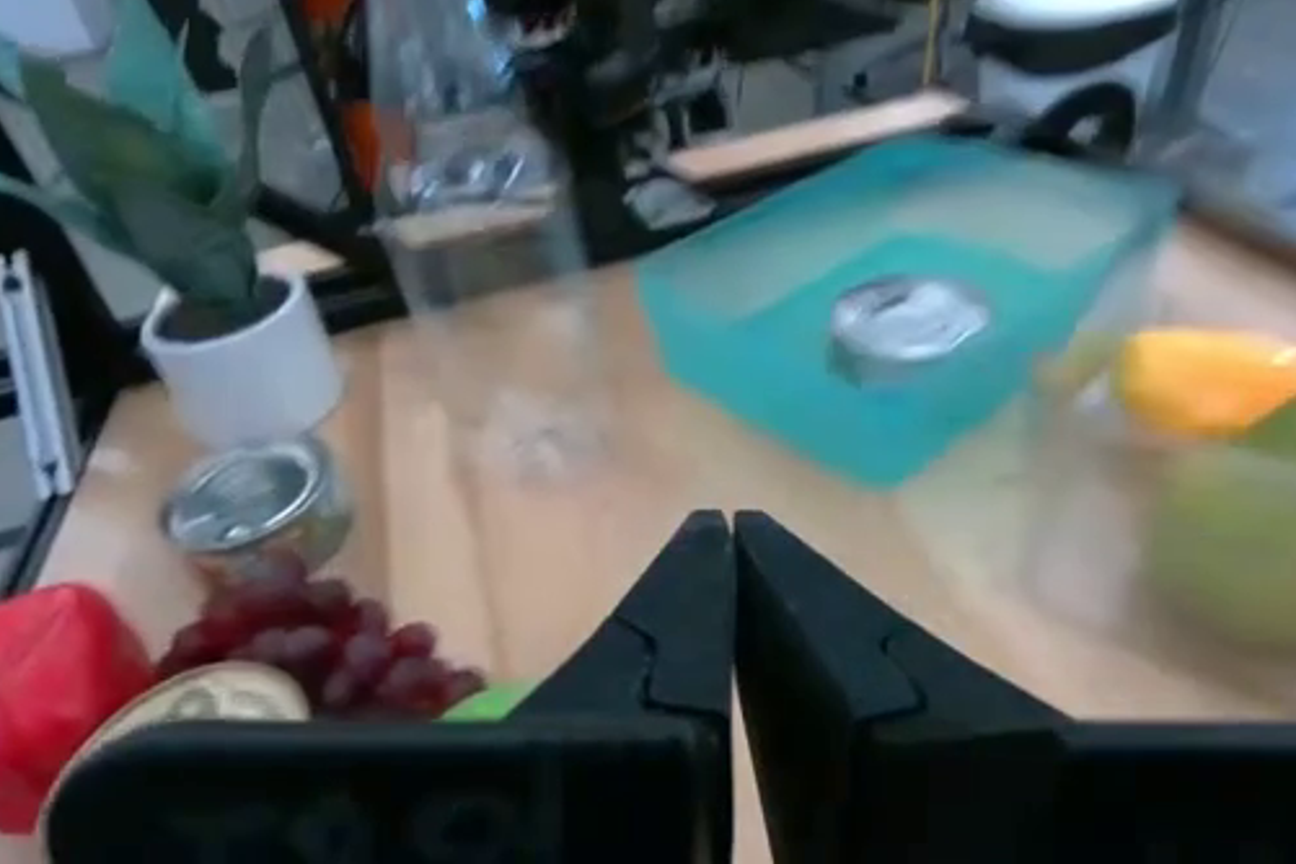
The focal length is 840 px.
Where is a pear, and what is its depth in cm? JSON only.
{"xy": [1274, 523], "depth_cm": 30.1}
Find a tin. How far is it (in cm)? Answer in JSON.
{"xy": [257, 510], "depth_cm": 39.6}
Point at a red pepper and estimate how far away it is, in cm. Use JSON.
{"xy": [37, 666], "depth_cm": 29.8}
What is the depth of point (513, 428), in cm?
48.0
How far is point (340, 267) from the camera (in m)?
0.608
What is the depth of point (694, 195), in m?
0.639
